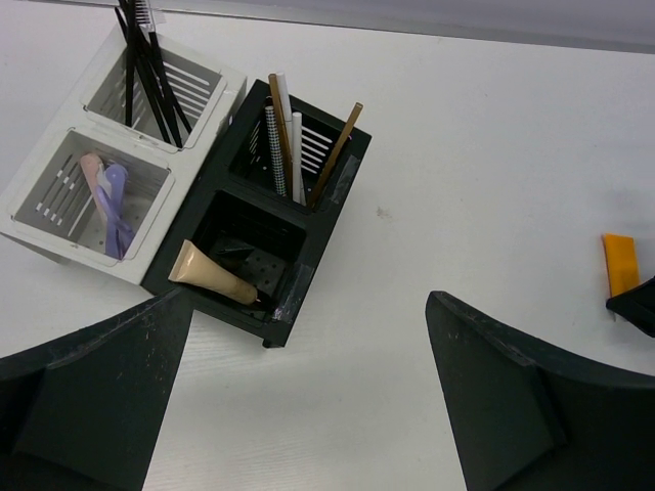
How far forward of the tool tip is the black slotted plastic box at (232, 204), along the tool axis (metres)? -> Approximately 0.144 m.
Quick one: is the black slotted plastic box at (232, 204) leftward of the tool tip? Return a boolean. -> true
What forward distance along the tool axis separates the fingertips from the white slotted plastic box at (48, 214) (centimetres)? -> The white slotted plastic box at (48, 214) is 12.5 cm ahead.
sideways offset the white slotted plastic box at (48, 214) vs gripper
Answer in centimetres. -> Around 20.0 cm left.
